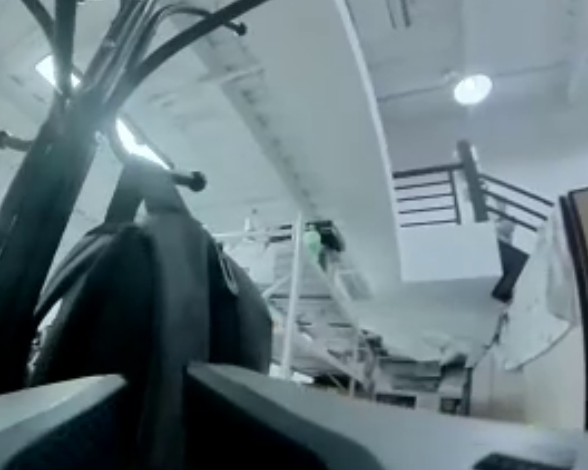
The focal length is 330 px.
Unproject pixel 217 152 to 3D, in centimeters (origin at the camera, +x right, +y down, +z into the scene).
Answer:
(-61.5, -69.4, 273.2)

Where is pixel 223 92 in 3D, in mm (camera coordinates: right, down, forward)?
(-406, -920, 2038)

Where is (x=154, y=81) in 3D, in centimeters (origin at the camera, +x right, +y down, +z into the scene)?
(-87.9, -105.6, 199.5)

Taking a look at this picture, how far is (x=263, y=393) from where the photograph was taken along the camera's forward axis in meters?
0.094

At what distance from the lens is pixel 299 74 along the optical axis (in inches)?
68.70

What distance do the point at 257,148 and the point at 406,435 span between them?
105.85 inches

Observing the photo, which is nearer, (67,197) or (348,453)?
(348,453)

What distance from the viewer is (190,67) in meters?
1.892

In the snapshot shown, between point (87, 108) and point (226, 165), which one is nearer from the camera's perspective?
point (87, 108)

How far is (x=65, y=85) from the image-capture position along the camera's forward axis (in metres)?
0.182

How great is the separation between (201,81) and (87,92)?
1993 mm

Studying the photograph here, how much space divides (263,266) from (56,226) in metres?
1.585

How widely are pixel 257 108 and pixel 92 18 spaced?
1.256 metres

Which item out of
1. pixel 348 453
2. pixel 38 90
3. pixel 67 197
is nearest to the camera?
pixel 348 453

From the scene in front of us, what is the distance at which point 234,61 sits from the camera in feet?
6.441

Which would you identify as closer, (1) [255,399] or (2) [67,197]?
(1) [255,399]

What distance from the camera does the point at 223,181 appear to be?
313.3 centimetres

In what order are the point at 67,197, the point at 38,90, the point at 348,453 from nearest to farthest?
the point at 348,453, the point at 67,197, the point at 38,90

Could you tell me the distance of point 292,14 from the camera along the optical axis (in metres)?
1.383

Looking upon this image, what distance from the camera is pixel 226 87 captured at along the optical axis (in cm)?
205.6

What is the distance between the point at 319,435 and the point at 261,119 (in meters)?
2.475

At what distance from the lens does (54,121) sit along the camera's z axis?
0.206m

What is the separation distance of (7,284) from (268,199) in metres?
3.211
